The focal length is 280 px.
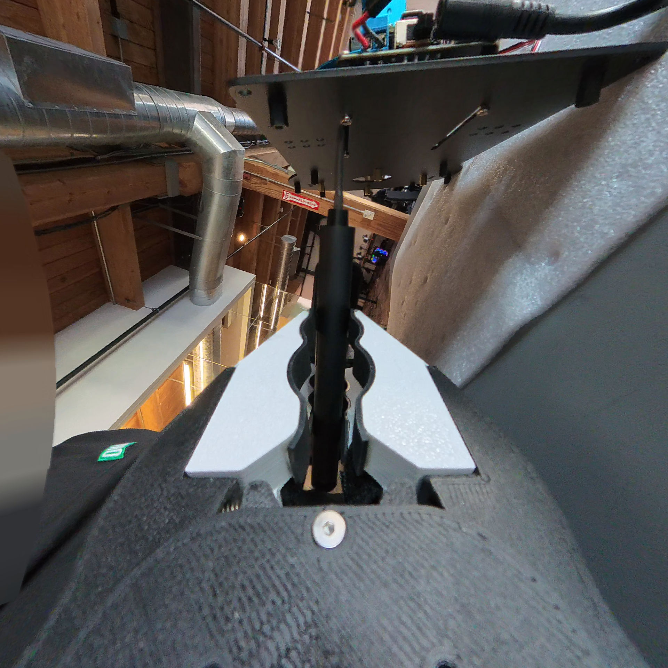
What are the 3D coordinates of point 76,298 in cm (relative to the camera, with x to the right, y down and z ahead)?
(-241.8, -33.2, 263.4)

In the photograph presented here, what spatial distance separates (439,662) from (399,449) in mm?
34

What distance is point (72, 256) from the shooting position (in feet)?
8.09

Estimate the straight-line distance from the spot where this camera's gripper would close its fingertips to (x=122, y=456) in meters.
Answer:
0.27

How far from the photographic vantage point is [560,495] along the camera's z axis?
0.07 metres

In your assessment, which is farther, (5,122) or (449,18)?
(5,122)

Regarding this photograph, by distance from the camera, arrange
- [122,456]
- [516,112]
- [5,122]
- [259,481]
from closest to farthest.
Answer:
[259,481] < [516,112] < [122,456] < [5,122]

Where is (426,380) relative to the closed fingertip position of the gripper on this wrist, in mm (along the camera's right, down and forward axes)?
(31, 28, -65)

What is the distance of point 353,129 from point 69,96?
2.19 metres

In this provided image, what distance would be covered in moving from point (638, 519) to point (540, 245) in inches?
3.48

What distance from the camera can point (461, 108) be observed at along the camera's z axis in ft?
0.37

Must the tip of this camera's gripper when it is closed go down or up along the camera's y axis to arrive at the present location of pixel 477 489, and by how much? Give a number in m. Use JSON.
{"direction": "down", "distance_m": 0.046}

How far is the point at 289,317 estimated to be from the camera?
163.19 inches

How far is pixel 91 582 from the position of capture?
4.7cm

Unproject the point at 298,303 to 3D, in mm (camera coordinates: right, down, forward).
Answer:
(-537, -463, 4264)

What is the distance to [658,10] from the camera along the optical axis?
8.6cm

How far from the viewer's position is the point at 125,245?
261.6 centimetres

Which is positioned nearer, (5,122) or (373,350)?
(373,350)

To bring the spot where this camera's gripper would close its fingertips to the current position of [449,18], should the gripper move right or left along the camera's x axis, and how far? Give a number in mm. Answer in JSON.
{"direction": "right", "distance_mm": 40}

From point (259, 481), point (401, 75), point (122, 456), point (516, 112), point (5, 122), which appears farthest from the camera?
point (5, 122)

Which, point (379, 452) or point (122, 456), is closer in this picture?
point (379, 452)

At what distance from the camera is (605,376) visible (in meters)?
0.07

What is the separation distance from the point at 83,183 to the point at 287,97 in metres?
2.46

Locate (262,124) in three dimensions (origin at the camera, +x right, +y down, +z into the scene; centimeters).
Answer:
(-2.8, -8.2, 11.0)

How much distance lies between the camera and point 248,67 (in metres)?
3.80

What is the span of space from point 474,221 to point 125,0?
12.150 feet

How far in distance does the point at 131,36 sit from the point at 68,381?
289.9 centimetres
